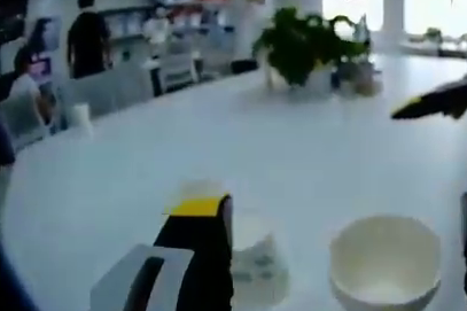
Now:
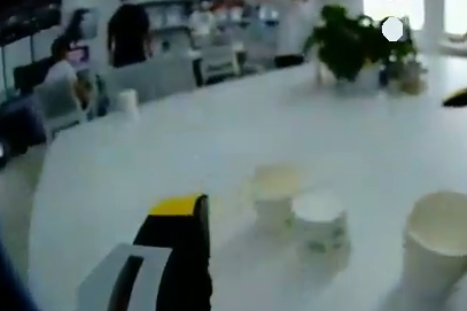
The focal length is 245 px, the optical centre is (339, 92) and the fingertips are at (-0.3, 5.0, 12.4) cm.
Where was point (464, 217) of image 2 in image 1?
[408, 244]
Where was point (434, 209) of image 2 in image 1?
[369, 234]
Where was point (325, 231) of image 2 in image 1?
[248, 259]
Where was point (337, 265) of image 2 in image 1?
[272, 296]
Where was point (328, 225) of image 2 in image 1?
[249, 253]
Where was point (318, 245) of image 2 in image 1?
[243, 274]
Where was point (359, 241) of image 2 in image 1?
[299, 268]
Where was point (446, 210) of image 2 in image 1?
[385, 236]
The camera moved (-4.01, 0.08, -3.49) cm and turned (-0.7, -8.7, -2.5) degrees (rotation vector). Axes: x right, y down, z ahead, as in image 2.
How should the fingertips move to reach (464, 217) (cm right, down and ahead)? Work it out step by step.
Match in image 1: (408, 244)
Lens distortion: significant, but it mostly cancels in the depth
With the camera's turn undone = (408, 244) rotated by (0.7, 8.7, 2.5) degrees = (442, 252)
Disparity in y = 252 − 217 = 35 px
Pixels from centre = 252 − 92 = 160 px
Depth = (focal length × move down − pixels from centre × move ahead) / disparity = (245 × 0.08 − 160 × (-3.49)) / 35 = (19.6 − (-558.4)) / 35 = 578 / 35 = 16.5 cm
Right of the camera ≈ 10.3 cm
Down from the camera ≈ 10.4 cm
Offset = (right, down, depth) − fingertips = (10.3, 10.4, 16.5) − (-0.3, 5.0, 12.4) = (10.6, 5.4, 4.1) cm
Is that point where the fingertips would close? no
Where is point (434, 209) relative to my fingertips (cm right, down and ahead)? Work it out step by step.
Match in image 1: (369, 234)
Lens distortion: too large to triangulate
Depth ≈ 17.8 cm
Right of the camera ≈ 7.9 cm
Down from the camera ≈ 9.8 cm
Offset = (right, down, depth) − fingertips = (7.9, 9.8, 17.8) − (-0.3, 5.0, 12.4) = (8.2, 4.8, 5.4) cm
Is that point where the fingertips would close? no
